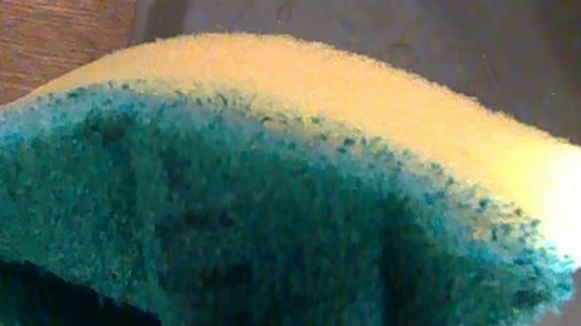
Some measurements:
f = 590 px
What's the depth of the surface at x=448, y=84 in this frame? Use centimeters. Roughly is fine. It's roughly 20 centimeters from the lens.
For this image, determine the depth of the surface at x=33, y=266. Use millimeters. Around 69 millimeters.
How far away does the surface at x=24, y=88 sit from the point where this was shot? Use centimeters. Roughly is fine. Somewhere near 18 centimeters.
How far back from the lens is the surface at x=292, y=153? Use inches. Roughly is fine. The surface at x=292, y=153 sits about 2 inches away.
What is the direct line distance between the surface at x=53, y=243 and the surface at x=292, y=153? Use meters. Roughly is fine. Approximately 0.03 meters.
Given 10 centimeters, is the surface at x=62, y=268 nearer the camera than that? Yes.
